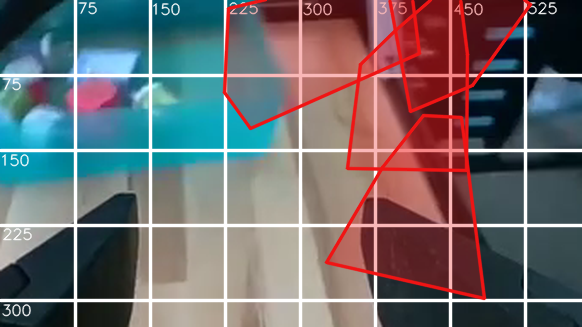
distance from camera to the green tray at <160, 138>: 40.5 centimetres
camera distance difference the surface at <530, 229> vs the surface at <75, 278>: 141.5 centimetres
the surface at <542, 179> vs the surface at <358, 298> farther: The surface at <542, 179>
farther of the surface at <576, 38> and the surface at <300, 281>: The surface at <576, 38>
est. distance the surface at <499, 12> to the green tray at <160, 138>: 43.5 centimetres
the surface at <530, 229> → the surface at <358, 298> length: 123.9 centimetres
